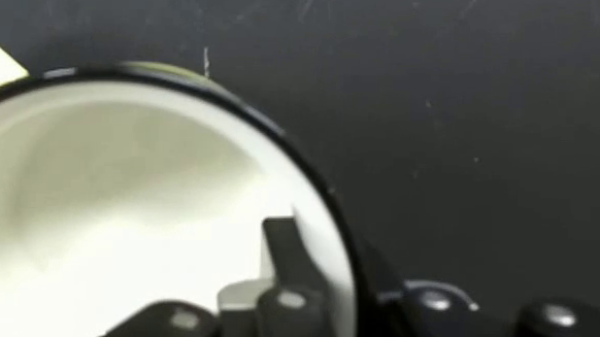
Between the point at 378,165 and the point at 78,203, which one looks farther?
the point at 378,165

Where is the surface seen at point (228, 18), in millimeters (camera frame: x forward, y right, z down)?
(208, -20, -41)

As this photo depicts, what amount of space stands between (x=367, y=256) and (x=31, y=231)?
3.25 inches

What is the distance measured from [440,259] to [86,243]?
0.107 m

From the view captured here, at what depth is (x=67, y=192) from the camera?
0.180m

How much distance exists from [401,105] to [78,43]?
9.2cm

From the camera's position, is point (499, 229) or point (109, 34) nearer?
point (109, 34)

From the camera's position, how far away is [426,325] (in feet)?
0.407

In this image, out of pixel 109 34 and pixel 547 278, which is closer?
pixel 109 34

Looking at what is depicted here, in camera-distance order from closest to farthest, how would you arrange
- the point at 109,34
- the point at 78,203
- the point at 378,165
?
1. the point at 78,203
2. the point at 109,34
3. the point at 378,165

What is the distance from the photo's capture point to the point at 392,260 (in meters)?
0.231

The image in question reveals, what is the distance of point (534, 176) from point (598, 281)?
0.040m

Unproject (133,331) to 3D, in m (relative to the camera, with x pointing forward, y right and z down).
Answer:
(0.114, -0.026, 0.025)

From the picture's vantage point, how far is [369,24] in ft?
0.704

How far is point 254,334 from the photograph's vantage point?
12.6cm

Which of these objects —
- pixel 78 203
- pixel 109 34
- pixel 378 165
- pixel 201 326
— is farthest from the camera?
pixel 378 165

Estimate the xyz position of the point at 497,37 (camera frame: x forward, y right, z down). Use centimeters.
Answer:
(22.1, 5.3, -3.6)

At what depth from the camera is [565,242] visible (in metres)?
0.239

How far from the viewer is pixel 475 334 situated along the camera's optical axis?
12.2 cm

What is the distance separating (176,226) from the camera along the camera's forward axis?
190 millimetres

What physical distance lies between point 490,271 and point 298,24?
0.309 ft

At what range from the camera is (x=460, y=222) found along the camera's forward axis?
23.2cm
